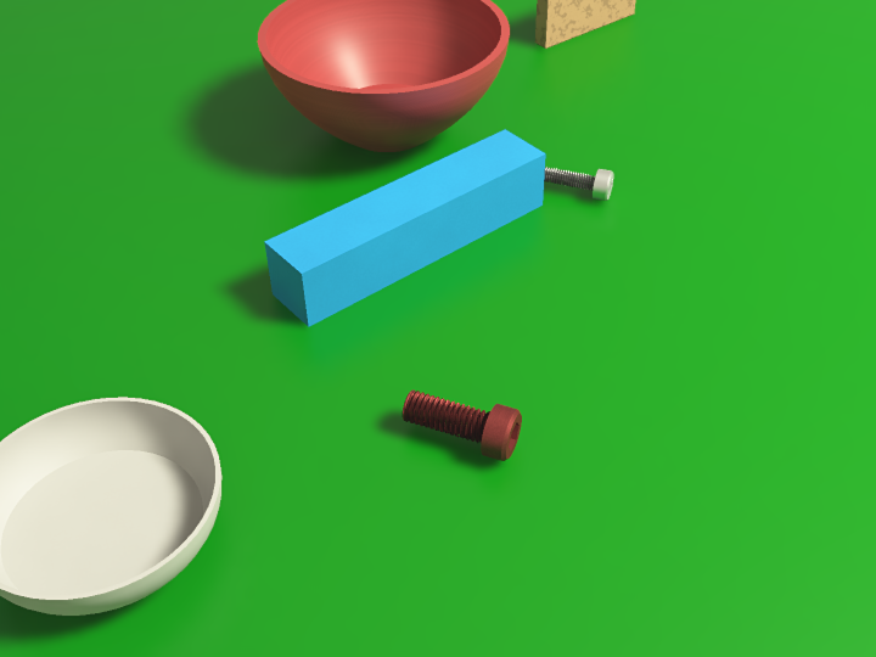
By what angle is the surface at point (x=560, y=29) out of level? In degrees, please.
90 deg

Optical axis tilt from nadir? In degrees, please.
48 deg

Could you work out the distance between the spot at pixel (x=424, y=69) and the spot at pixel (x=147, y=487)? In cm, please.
23 centimetres

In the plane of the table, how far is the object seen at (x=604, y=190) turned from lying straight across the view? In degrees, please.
19 deg

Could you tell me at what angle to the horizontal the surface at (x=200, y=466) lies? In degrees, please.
60 deg

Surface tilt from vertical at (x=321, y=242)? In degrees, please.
90 deg

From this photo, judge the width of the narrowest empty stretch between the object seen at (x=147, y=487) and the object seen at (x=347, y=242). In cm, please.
6 centimetres

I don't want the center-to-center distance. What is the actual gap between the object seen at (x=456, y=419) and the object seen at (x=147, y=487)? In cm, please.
6 centimetres

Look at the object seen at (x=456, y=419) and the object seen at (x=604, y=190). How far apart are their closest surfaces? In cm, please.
12 centimetres

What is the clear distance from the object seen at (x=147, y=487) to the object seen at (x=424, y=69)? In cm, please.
14 centimetres

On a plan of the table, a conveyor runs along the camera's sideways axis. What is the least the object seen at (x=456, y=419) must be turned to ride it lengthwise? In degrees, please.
23 deg

